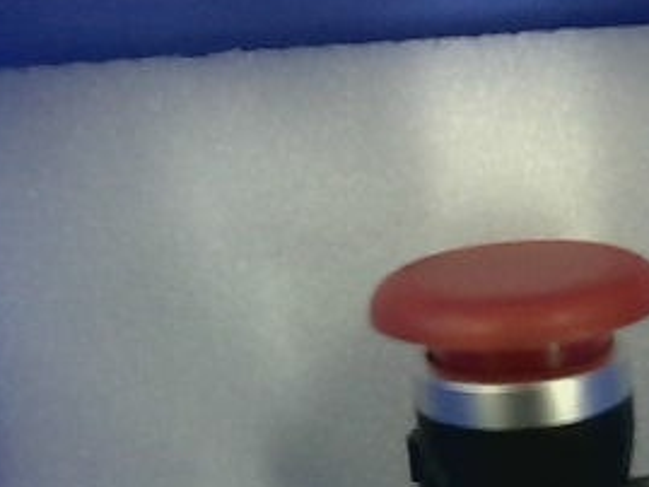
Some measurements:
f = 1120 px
1. What distance separates the spot at pixel (15, 220) from the camera?
0.174 metres.
2. Give me the depth of the spot at pixel (500, 203).
0.167 metres.
3. the camera and the spot at pixel (310, 128) more than 0.073 metres apart?
Yep.
4. Next, the distance between the spot at pixel (500, 203) and the spot at pixel (384, 476).
0.046 metres.
